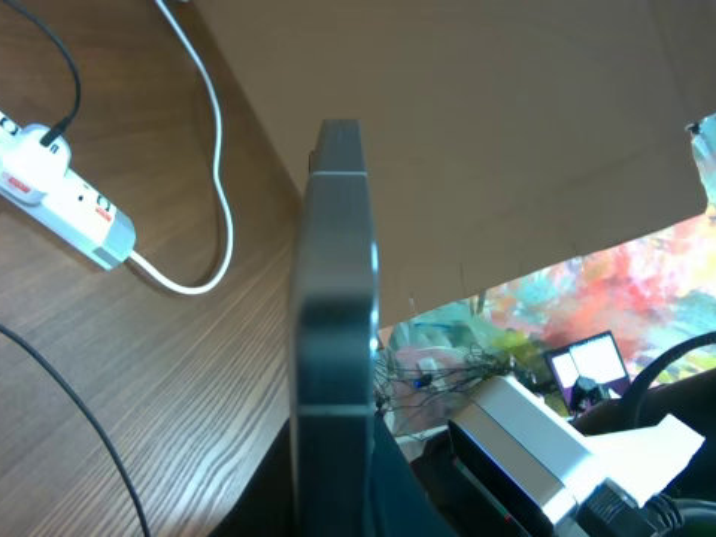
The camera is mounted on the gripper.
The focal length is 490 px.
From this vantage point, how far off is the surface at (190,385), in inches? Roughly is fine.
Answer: 22
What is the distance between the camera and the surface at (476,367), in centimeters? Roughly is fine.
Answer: 254
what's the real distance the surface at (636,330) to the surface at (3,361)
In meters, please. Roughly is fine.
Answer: 2.52
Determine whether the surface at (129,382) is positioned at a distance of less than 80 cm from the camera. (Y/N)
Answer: Y.
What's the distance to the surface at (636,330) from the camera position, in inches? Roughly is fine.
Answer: 91
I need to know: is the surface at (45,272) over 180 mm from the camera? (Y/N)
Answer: Y.
